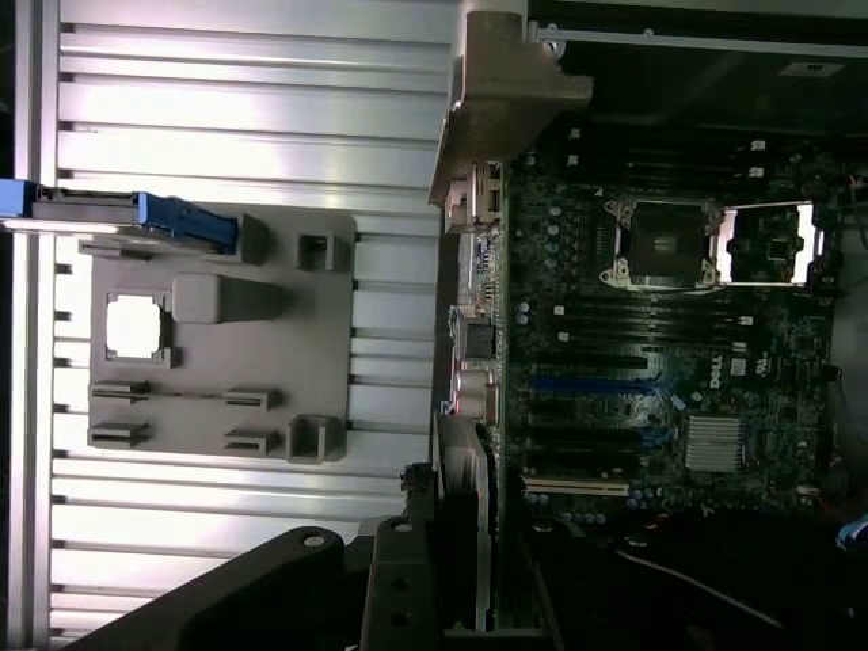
Input: Does the width of the small silver heatsink exceed 10cm?
Output: nope
